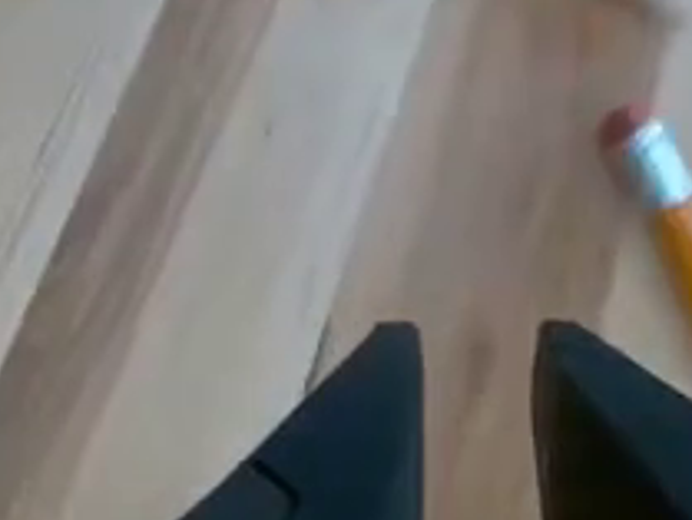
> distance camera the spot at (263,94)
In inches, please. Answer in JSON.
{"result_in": 7.3}
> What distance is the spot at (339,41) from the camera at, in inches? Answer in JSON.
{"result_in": 7.5}
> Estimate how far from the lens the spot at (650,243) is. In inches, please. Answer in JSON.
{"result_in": 7.4}
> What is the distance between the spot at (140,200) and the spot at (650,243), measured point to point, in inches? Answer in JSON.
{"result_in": 3.4}
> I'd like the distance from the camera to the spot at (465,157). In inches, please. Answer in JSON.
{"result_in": 7.4}
